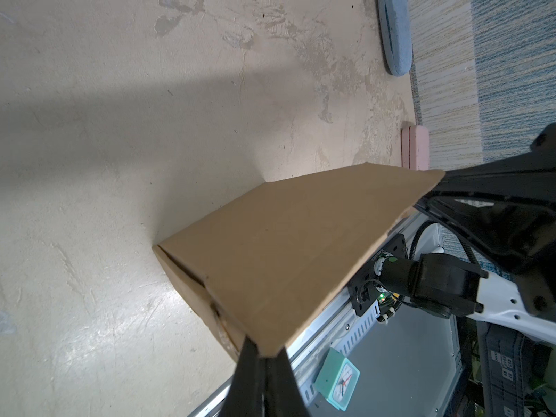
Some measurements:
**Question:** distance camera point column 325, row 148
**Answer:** roughly 37.8 centimeters

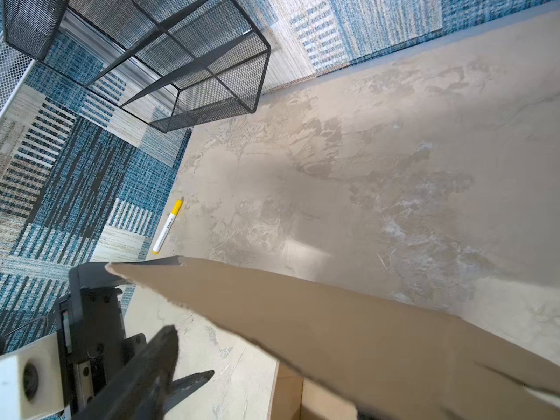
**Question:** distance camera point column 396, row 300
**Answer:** roughly 26.4 centimeters

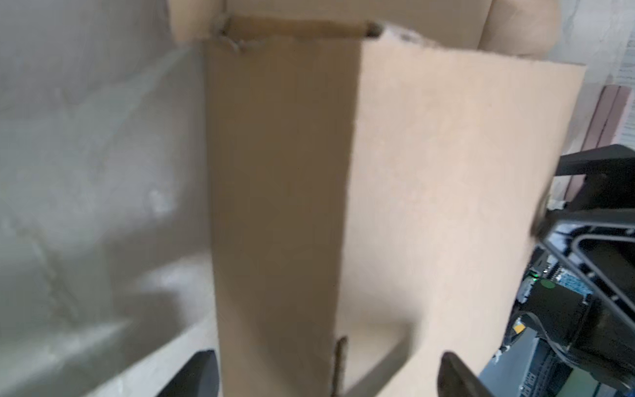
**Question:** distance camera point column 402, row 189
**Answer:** roughly 6.8 centimeters

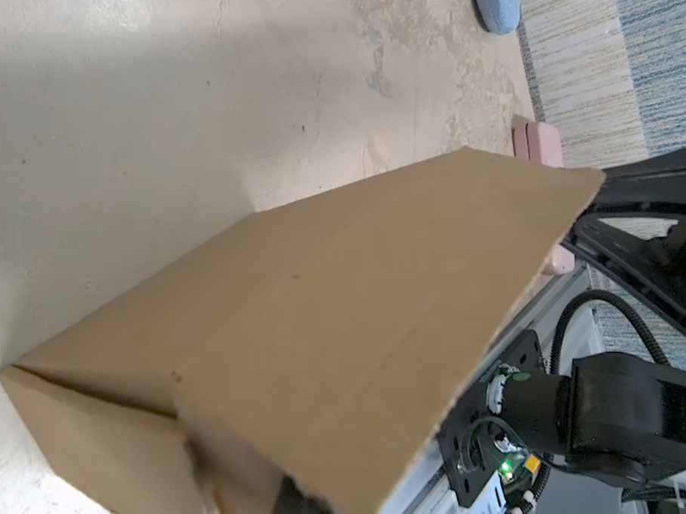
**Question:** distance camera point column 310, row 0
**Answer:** roughly 35.7 centimeters

